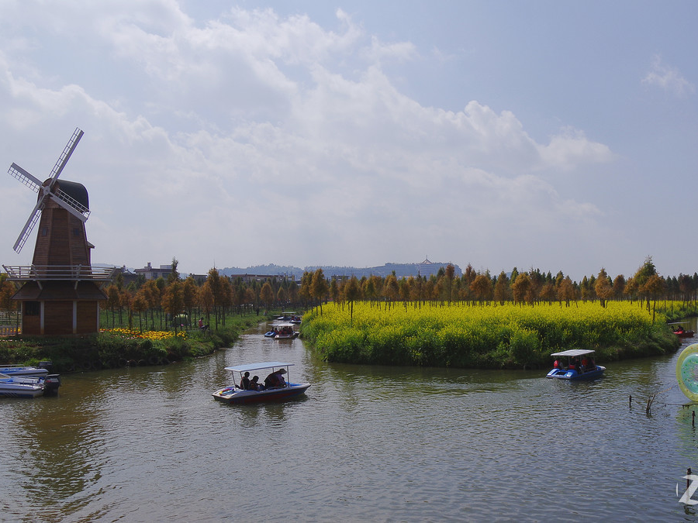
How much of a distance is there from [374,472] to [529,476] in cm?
414

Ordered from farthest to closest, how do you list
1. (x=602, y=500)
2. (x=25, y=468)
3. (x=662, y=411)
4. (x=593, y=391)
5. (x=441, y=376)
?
(x=441, y=376) → (x=593, y=391) → (x=662, y=411) → (x=25, y=468) → (x=602, y=500)

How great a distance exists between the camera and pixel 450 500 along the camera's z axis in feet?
45.3

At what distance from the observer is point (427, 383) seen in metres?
28.9

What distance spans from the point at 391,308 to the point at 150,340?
24.1 meters

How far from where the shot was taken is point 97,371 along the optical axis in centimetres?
3513

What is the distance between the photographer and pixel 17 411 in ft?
80.0

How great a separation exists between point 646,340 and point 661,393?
1494cm

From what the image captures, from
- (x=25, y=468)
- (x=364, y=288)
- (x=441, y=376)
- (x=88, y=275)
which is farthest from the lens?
(x=364, y=288)

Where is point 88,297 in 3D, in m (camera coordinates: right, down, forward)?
(-17.05, 2.40, 38.62)

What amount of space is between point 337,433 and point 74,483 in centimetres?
820

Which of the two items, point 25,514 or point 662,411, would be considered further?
point 662,411

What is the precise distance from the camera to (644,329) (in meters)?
39.1

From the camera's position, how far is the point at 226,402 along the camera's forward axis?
25.6m

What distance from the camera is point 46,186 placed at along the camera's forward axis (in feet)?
134

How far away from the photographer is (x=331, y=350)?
38445 mm

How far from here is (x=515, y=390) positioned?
26.4 metres

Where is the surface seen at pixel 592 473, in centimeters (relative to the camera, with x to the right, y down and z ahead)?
(647, 565, 1512)

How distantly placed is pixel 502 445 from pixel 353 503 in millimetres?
6225

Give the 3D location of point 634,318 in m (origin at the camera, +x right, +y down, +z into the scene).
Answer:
(19.80, 3.93, 39.27)

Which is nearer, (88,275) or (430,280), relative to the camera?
(88,275)

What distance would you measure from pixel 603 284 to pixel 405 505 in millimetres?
56849
